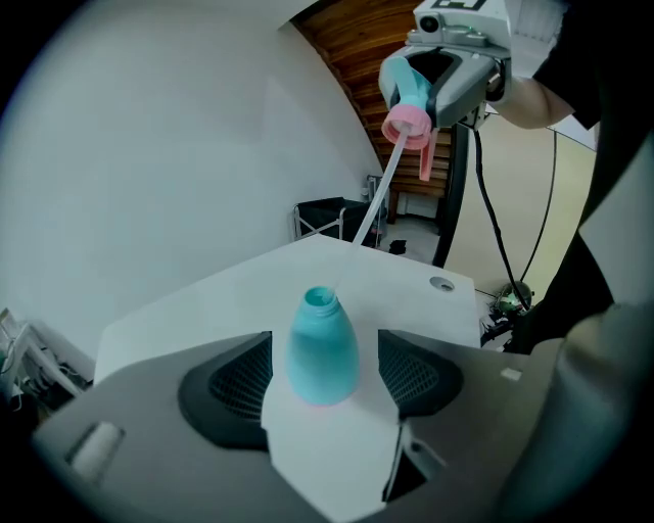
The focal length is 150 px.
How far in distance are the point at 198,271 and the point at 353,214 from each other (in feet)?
3.807

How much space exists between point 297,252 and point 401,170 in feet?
9.407

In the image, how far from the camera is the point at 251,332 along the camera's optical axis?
232mm

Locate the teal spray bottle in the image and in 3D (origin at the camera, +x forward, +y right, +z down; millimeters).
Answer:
(322, 348), at (108, -3, 69)

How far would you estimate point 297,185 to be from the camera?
4.214 ft

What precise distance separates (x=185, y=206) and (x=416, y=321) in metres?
1.147

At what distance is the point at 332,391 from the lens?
0.123 m

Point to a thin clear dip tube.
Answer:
[379, 193]

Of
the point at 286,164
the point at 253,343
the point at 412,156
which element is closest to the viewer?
the point at 253,343

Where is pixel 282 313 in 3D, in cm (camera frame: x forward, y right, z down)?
(27.6, -8.2, 10.4)

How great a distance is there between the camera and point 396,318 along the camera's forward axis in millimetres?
256

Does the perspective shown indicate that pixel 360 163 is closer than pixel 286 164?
No

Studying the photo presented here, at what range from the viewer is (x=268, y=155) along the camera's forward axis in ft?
3.242

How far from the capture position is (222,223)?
89.5cm

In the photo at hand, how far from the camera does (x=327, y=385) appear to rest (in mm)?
119

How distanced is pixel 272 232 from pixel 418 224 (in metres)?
3.663

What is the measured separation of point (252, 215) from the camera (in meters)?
1.054

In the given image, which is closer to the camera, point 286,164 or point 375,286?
point 375,286

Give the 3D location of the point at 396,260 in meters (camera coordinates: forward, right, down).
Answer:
(0.450, 0.218, 0.009)
